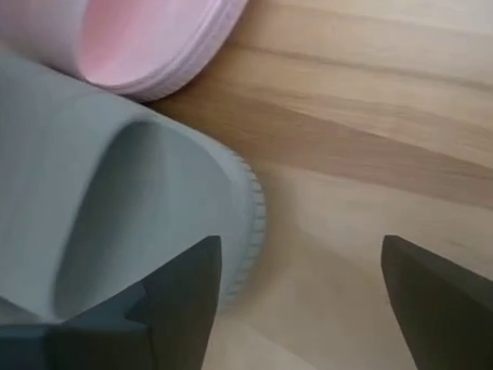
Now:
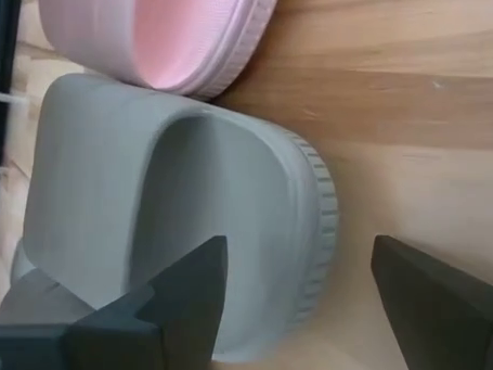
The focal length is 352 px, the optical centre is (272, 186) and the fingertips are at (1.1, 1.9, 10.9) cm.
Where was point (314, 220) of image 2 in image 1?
[249, 222]
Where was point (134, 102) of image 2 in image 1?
[85, 99]
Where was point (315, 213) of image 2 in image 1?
[250, 217]
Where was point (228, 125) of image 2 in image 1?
[175, 135]
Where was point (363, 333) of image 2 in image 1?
[277, 312]
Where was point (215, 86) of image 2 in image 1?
[155, 93]
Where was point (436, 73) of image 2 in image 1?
[341, 123]
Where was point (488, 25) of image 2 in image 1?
[379, 99]
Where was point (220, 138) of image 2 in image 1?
[165, 145]
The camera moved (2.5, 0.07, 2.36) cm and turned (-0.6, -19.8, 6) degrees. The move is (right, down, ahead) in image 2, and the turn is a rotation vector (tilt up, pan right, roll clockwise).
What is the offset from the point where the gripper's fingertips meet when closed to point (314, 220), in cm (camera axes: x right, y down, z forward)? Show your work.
Same point in image 1: (249, 222)
Lens distortion: small
With the camera's turn undone = (249, 222) rotated by (0.6, 19.8, -6) degrees = (377, 215)
Disparity in x = 377 - 314 = 63 px
Pixels from centre = 377 - 272 = 105 px
Depth = (focal length × move right - pixels from centre × move ahead) / disparity = (352 × 2.5 - 105 × 2.36) / 63 = (880 - 247.8) / 63 = 632.2 / 63 = 10.0 cm
Right of the camera = (x - centre x) × depth / focal length = (314 - 272) × 10.0 / 352 = 1.2 cm
Down from the camera = (y - centre y) × depth / focal length = (220 - 186) × 10.0 / 352 = 1.0 cm
From the fingertips = (right, down, depth) - fingertips = (1.2, 1.0, 10.0) - (1.1, 1.9, 10.9) = (0.1, -0.9, -0.9) cm
Between the fingers? maybe
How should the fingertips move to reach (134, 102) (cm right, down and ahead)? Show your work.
Same point in image 1: (85, 99)
Lens distortion: small
With the camera's turn undone = (85, 99) rotated by (0.6, 19.8, -6) degrees = (214, 117)
Disparity in x = 214 - 134 = 80 px
Pixels from centre = 214 - 272 = -58 px
Depth = (focal length × move right - pixels from centre × move ahead) / disparity = (352 × 2.5 - (-58) × 2.36) / 80 = (880 - (-136.88)) / 80 = 1016.88 / 80 = 12.7 cm
Right of the camera = (x - centre x) × depth / focal length = (134 - 272) × 12.7 / 352 = -5.0 cm
Down from the camera = (y - centre y) × depth / focal length = (102 - 186) × 12.7 / 352 = -3.0 cm
From the fingertips = (right, down, depth) - fingertips = (-5.0, -3.0, 12.7) - (1.1, 1.9, 10.9) = (-6.1, -4.9, 1.8) cm
Between the fingers? no
